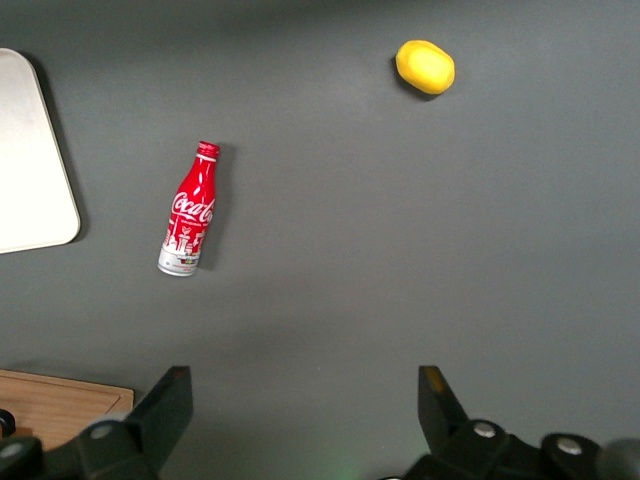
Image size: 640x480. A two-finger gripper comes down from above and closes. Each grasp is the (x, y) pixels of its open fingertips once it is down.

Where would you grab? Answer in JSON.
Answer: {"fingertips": [[170, 201], [220, 217]]}

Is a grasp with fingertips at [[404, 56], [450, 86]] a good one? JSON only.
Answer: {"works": false, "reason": "finger_hits_object"}

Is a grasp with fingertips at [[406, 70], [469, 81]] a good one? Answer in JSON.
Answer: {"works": false, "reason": "finger_hits_object"}

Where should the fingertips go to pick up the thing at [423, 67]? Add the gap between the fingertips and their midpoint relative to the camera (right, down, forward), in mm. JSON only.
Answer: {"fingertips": [[408, 93], [440, 42]], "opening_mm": 75, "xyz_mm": [133, -230, 511]}

